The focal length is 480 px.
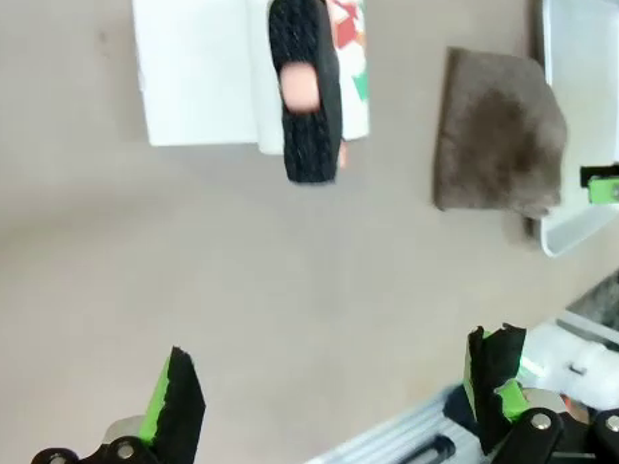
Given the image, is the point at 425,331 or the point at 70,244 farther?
the point at 425,331

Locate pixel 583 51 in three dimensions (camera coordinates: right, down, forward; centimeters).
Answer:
(37.0, -24.7, 55.4)

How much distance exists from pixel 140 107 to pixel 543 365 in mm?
822

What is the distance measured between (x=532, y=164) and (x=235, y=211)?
30.0cm

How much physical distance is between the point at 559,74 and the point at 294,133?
49.3 centimetres

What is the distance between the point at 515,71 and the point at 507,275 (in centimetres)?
26.1

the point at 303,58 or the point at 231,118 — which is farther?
the point at 231,118

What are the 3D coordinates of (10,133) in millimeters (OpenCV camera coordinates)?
(-186, -60, 257)

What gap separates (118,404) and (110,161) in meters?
0.186

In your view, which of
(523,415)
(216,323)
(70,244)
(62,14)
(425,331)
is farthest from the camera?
(425,331)

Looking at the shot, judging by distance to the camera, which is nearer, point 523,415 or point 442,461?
point 523,415

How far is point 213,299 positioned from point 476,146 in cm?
28.3

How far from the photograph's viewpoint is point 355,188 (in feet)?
1.346

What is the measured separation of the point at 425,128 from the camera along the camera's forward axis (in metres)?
0.434

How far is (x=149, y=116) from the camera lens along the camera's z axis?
0.301 metres

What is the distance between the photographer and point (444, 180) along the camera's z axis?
1.480 feet

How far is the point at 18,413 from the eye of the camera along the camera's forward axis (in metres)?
0.300

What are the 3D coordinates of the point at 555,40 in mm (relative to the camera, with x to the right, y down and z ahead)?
(301, -238, 513)

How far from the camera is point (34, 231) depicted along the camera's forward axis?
281 mm

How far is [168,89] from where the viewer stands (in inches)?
11.32

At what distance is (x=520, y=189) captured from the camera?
449mm

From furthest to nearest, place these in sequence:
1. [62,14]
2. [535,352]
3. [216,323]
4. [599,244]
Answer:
[535,352]
[599,244]
[216,323]
[62,14]

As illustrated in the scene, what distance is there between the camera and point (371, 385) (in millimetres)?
494
